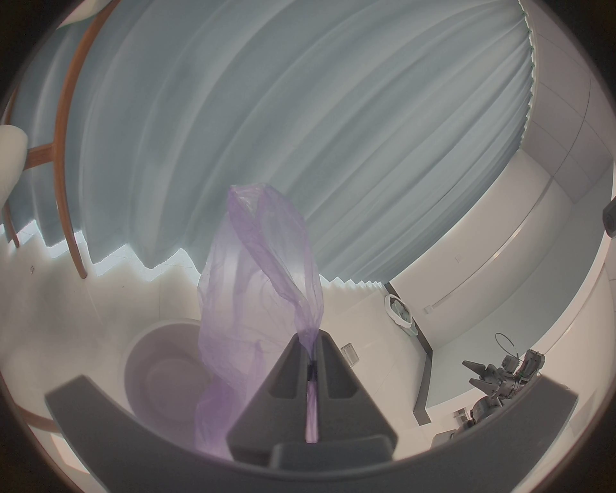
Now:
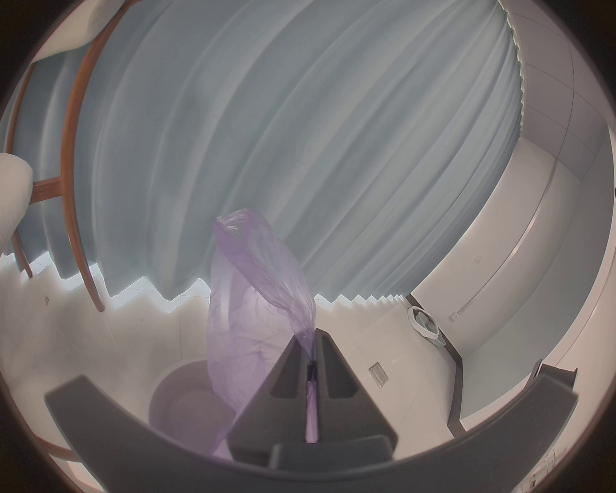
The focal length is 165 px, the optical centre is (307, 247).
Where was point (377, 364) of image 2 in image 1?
[349, 345]
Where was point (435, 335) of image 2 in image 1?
[409, 324]
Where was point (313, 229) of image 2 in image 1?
[297, 208]
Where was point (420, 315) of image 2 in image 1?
[396, 304]
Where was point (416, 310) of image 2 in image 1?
[392, 298]
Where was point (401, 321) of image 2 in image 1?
[377, 307]
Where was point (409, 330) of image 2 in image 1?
[384, 317]
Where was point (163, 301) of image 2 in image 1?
[144, 269]
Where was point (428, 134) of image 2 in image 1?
[423, 128]
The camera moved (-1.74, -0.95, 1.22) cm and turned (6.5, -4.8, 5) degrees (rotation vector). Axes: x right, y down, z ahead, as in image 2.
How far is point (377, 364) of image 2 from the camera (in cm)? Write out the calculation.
Match in image 1: (349, 345)
Lens distortion: too large to triangulate
Depth ≈ 73.0 cm
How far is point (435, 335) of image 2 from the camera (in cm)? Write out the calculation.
Match in image 1: (409, 324)
Lens distortion: too large to triangulate
Depth ≈ 119.4 cm
